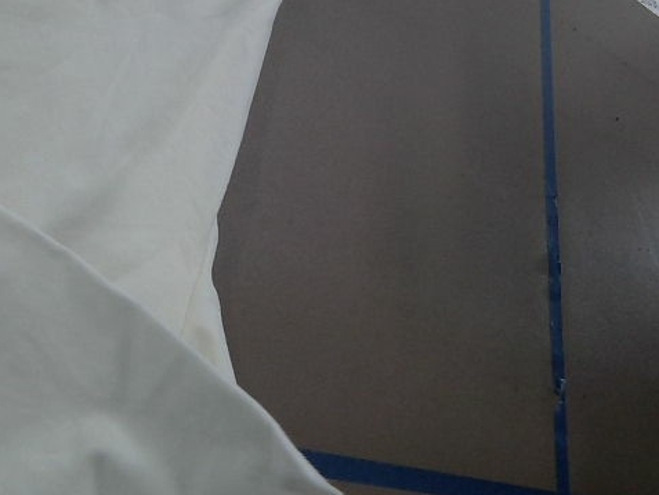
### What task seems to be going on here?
Folding or spreading a cloth

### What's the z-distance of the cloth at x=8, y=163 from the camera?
approximately 22.1 cm

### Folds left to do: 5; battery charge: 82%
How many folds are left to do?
5 folds

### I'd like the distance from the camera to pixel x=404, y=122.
approximately 34.7 cm

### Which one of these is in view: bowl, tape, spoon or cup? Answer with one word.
Tape

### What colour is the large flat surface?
Dull brown

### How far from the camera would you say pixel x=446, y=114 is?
approximately 37.0 cm

